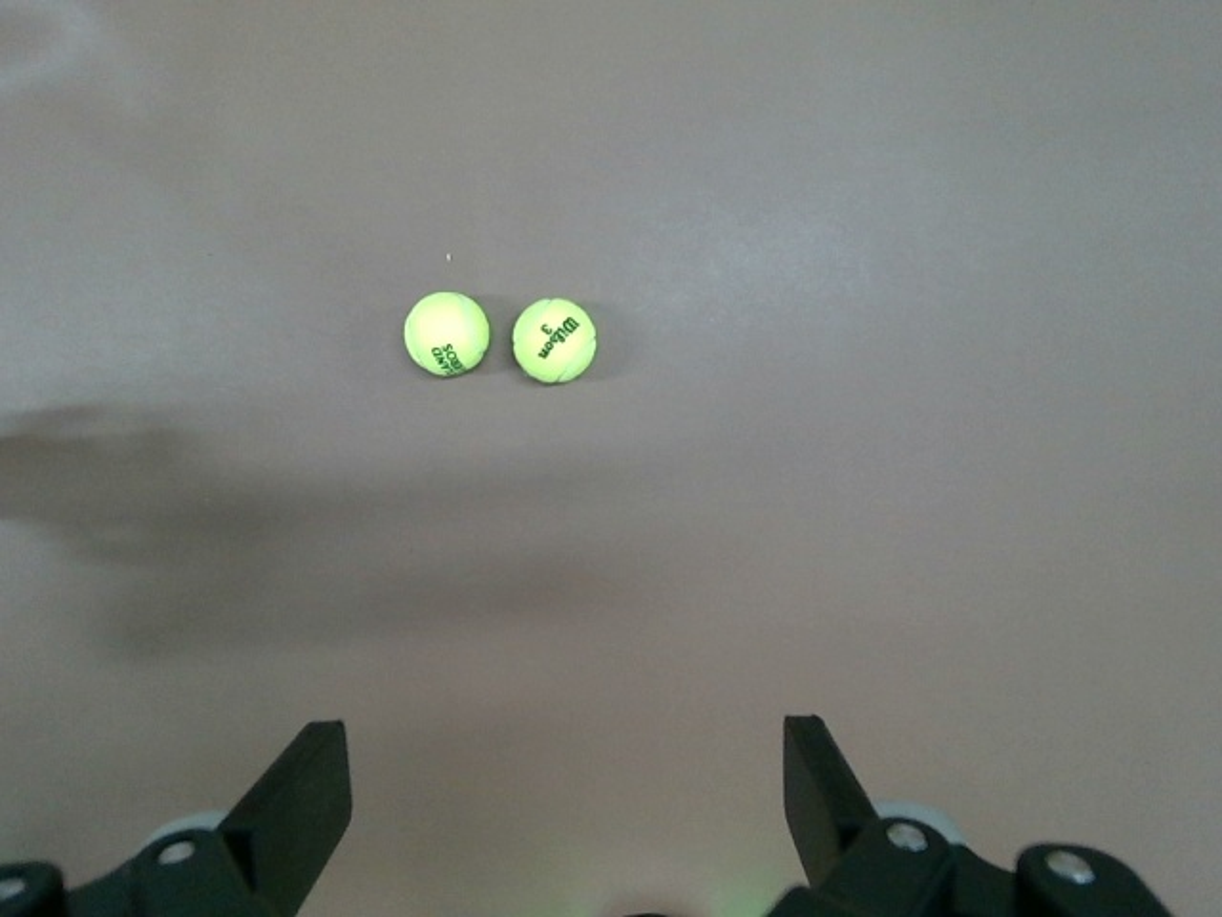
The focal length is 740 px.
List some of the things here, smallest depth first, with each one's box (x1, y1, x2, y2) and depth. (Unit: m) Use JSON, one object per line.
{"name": "yellow tennis ball", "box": [514, 298, 596, 384], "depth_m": 0.581}
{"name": "yellow tennis ball", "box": [403, 292, 491, 376], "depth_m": 0.583}

